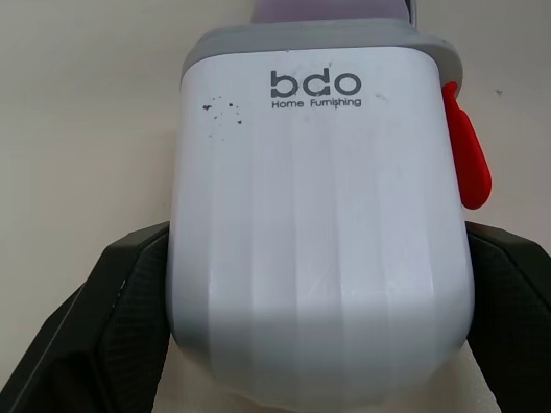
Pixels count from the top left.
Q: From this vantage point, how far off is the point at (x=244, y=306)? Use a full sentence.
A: The distance between the lens and the point at (x=244, y=306) is 6.8 cm.
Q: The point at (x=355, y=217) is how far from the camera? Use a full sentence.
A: The point at (x=355, y=217) sits 7.3 cm from the camera.
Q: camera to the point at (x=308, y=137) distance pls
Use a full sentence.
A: In this image, the depth of the point at (x=308, y=137) is roughly 8.1 cm.
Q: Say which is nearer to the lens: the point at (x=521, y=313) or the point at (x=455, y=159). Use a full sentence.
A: In the depth comparison of the point at (x=521, y=313) and the point at (x=455, y=159), the closer one is the point at (x=521, y=313).
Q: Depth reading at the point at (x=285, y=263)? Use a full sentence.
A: The camera's distance to the point at (x=285, y=263) comes out to 7.0 cm.
